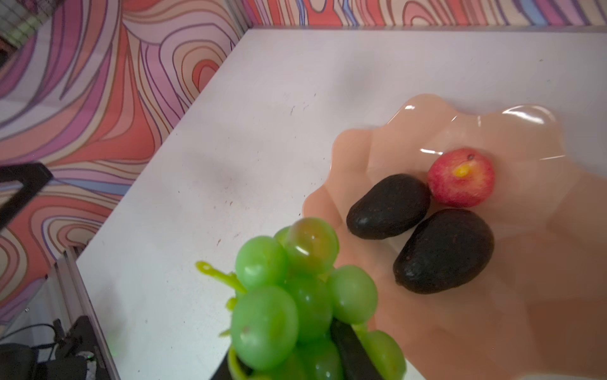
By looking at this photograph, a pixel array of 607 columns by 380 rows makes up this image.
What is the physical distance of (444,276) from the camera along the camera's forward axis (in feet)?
0.609

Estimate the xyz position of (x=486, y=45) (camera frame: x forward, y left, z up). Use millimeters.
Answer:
(315, -289, 199)

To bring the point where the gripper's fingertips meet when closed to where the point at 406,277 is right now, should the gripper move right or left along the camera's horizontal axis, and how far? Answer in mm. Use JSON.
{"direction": "right", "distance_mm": 108}

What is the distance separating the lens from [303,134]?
37.8 cm

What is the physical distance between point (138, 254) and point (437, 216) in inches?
19.51

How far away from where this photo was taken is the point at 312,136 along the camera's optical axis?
369 millimetres

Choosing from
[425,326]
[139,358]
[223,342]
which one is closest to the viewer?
[425,326]

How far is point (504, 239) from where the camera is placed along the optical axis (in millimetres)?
212

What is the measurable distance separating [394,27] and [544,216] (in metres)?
0.395

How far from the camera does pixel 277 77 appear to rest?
1.567ft

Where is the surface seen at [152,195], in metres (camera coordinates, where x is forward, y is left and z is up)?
(0.475, 0.314, -0.014)

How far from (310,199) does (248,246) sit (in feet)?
0.607

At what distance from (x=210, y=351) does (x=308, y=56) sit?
52.9 centimetres

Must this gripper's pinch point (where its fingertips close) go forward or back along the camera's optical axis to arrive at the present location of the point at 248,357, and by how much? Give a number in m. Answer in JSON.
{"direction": "back", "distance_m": 0.038}

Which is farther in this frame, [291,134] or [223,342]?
[291,134]

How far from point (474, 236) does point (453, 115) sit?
0.417 feet

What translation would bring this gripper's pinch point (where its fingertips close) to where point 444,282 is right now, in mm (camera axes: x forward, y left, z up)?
(92, -135, -27)

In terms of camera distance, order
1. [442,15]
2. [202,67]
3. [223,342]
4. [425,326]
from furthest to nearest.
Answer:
[202,67]
[442,15]
[223,342]
[425,326]

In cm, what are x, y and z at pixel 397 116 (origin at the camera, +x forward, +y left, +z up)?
(26.2, -13.0, 8.3)

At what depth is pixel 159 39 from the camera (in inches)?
20.68

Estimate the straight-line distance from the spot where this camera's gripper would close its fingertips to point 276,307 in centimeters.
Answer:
3.9

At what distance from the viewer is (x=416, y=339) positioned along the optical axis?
184mm

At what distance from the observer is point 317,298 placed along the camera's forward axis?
7.3 centimetres

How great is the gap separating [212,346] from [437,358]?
0.262 metres

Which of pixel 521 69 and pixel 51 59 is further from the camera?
pixel 51 59

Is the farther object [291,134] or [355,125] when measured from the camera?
[291,134]

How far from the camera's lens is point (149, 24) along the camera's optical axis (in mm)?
501
